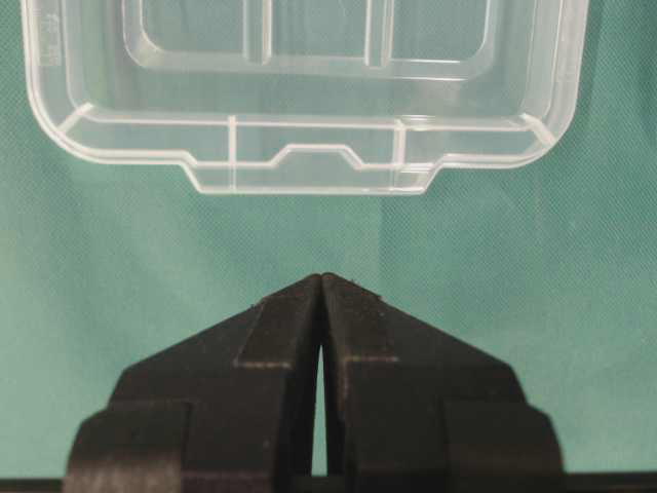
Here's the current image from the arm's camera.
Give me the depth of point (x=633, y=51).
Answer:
Approx. 26.0 cm.
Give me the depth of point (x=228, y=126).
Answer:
Approx. 22.6 cm.
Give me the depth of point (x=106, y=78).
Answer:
Approx. 23.5 cm.
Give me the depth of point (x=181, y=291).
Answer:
Approx. 26.2 cm.
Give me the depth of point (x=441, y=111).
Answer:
Approx. 25.4 cm.
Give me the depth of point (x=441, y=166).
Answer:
Approx. 25.7 cm.
